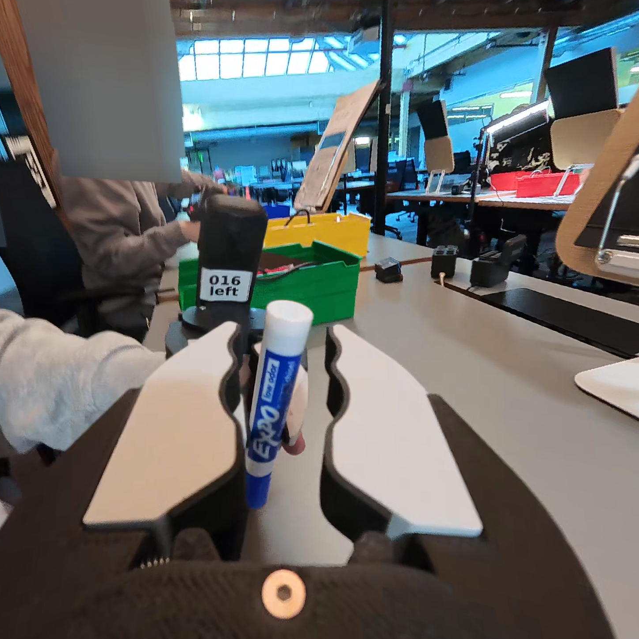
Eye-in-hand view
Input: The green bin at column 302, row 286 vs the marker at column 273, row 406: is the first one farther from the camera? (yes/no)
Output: yes
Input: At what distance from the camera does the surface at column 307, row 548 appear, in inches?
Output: 9.2 inches
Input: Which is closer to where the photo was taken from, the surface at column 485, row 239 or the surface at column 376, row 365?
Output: the surface at column 376, row 365
